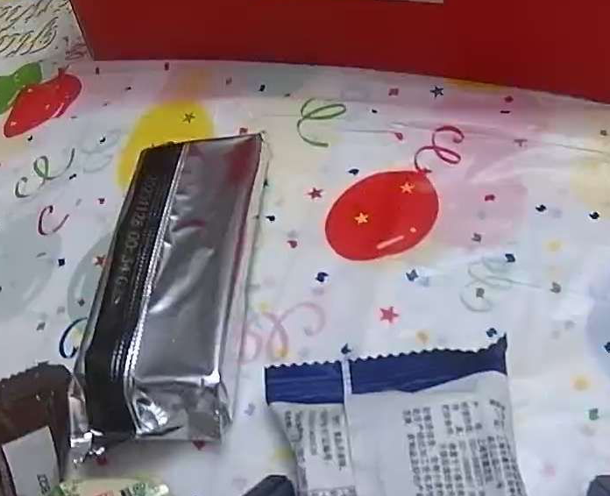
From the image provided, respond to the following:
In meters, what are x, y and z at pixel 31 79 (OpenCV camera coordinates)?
(-0.151, -0.093, 0.325)

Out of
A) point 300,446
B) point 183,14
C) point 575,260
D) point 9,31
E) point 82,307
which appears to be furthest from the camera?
point 9,31

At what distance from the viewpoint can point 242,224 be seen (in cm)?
20.5

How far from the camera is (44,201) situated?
25.8 cm

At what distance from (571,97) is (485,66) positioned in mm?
37

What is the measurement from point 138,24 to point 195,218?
139 millimetres

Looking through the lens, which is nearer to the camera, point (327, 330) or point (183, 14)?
point (327, 330)

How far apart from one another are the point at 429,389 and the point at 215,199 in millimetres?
94

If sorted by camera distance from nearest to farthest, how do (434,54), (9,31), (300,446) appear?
(300,446), (434,54), (9,31)

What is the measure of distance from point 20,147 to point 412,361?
0.714 feet

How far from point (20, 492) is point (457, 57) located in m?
0.218

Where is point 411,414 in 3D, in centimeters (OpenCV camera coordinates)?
(2.6, 4.0, 15.4)

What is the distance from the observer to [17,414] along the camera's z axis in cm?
16.1

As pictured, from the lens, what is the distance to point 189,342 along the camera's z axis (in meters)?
0.176

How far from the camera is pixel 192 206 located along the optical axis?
0.209 m

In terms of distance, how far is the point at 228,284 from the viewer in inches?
7.43

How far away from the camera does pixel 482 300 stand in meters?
0.191

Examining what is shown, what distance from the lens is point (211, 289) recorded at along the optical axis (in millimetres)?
186

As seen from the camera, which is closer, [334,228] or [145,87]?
[334,228]

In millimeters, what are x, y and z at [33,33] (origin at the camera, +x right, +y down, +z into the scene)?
(-171, -133, 363)

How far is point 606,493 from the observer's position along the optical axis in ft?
0.381

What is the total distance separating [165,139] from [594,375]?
18.8 cm

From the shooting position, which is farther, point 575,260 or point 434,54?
point 434,54
